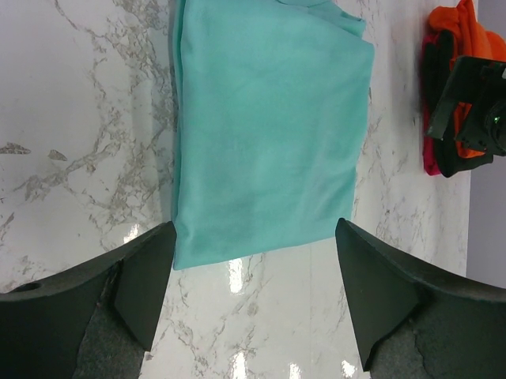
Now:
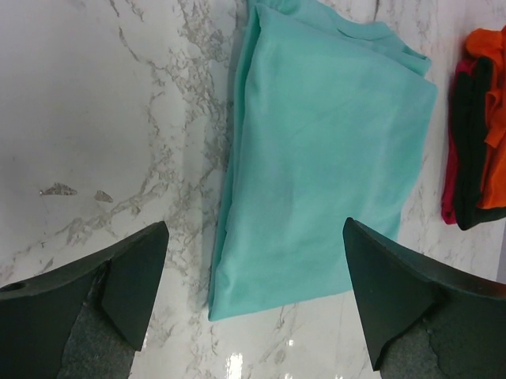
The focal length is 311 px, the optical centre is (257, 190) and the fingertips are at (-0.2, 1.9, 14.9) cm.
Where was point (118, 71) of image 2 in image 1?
[58, 39]
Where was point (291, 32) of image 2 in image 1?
out of view
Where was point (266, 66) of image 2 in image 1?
[196, 26]
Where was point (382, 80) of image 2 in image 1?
[318, 41]
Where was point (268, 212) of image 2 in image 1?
[218, 164]
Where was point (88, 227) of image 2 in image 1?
[45, 184]
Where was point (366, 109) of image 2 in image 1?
[305, 67]
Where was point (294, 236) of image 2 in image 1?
[248, 188]
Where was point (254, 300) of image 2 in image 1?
[216, 250]
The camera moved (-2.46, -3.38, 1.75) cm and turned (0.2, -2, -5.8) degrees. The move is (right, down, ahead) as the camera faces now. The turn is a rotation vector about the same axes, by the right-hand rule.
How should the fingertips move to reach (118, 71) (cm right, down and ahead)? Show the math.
Match in image 1: (58, 39)
Lens distortion: small
With the camera's turn undone = (58, 39) rotated by (-0.2, 2, 5.8) degrees = (89, 25)
Shift in y = 25 - 71 = -46 px
Pixels from centre = 25 - 190 = -165 px
Depth = (focal length * move down - pixels from centre * move ahead) / shift = (311 * (-3.38) - (-165) * 1.75) / (-46) = (-1051.18 - (-288.75)) / (-46) = -762.43 / (-46) = 16.6 cm
Right of the camera = (x - centre x) * depth / focal length = (118 - 257) * 16.6 / 311 = -7.4 cm
Down from the camera = (y - centre y) * depth / focal length = (71 - 190) * 16.6 / 311 = -6.4 cm
From the fingertips = (right, down, depth) - fingertips = (-7.4, -6.4, 16.6) - (-0.2, 1.9, 14.9) = (-7.2, -8.3, 1.7) cm
Between the fingers? no
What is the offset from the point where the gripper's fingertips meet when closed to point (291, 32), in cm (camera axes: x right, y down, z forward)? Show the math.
Match in image 1: out of view, so can't triangulate
Depth ~ 17.4 cm
Right of the camera ~ 1.9 cm
Down from the camera ~ -9.0 cm
From the fingertips = (right, down, depth) - fingertips = (1.9, -9.0, 17.4) - (-0.2, 1.9, 14.9) = (2.1, -10.9, 2.5) cm
Between the fingers? no
